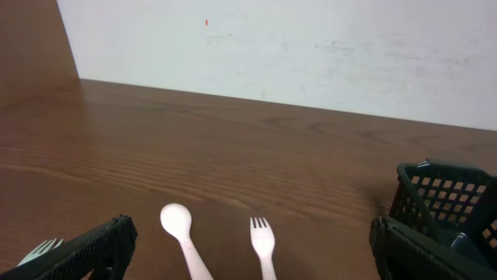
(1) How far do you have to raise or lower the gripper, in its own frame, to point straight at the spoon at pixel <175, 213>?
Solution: 5 inches down
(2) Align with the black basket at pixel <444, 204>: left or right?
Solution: right
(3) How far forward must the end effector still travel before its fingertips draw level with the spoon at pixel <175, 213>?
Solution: approx. 6 inches
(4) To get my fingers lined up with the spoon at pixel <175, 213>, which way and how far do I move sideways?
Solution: 4 inches left
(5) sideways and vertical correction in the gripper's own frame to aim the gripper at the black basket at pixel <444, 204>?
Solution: 9 inches right; 5 inches down
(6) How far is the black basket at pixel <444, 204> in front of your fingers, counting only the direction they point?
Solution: approx. 6 inches
